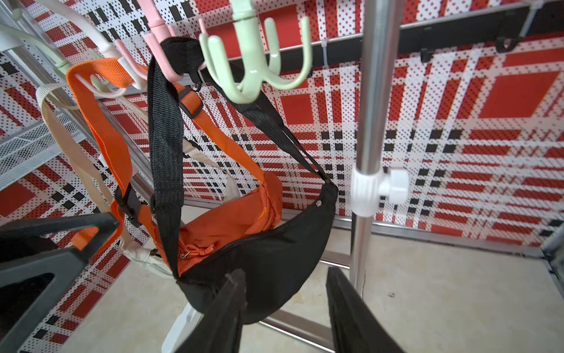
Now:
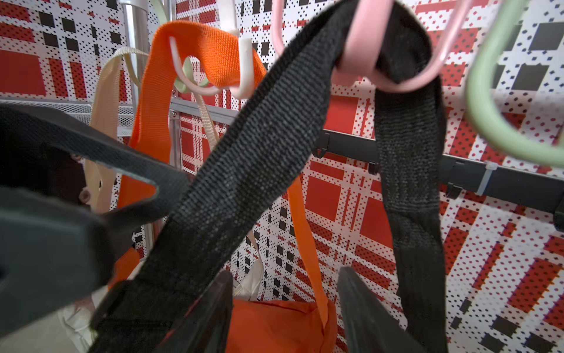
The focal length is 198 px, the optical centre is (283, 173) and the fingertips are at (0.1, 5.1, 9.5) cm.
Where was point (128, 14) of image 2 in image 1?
[12, 54]
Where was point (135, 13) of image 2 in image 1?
[16, 51]
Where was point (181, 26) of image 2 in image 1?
[78, 66]
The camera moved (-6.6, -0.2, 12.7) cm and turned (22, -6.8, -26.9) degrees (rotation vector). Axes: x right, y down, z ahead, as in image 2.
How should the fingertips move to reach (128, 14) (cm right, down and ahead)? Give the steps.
Match in image 1: (12, 54)
Lens distortion: small, but non-square pixels can throw off triangulation
Depth: about 19.3 cm
Right of the camera: about -15.2 cm
Down from the camera: about -14.5 cm
Offset = (right, down, depth) - fingertips = (-15.2, -14.5, 19.3) - (0.1, 5.1, 9.5) = (-15.3, -19.6, 9.8) cm
If I closed now, would that point be between the fingertips? no
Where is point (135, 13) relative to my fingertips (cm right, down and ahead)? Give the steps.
Match in image 1: (16, 51)
Lens distortion: small
Corrected for the turn = (16, 51) rotated by (-22, 6.8, 26.9) degrees = (157, 76)
Parallax in y = 76 - 13 = 63 px
Pixels from centre = 76 - 173 = -97 px
Depth = (focal length * move down - pixels from centre * move ahead) / parallax = (198 * (-0.2) - (-97) * 12.7) / 63 = (-39.6 - (-1231.9)) / 63 = 1192.3 / 63 = 18.9 cm
Right of the camera: about -14.3 cm
Down from the camera: about -14.3 cm
Offset = (right, down, depth) - fingertips = (-14.3, -14.3, 18.9) - (0.1, 5.1, 9.5) = (-14.4, -19.4, 9.4) cm
If I closed now, would that point be between the fingertips? no
